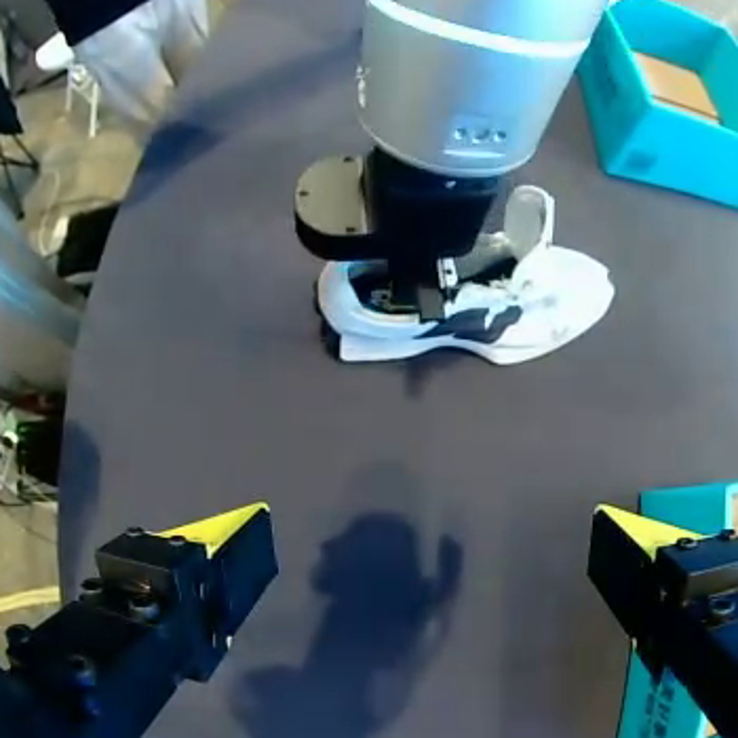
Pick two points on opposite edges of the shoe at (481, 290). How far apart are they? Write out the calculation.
Real size ≈ 25.6 cm
Opposite edges: (334, 350), (576, 253)
Size in pixels = √((576 - 334)² + (350 - 253)²) = 261 px
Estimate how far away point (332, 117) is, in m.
0.522
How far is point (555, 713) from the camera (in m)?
0.340
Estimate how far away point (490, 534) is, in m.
0.395
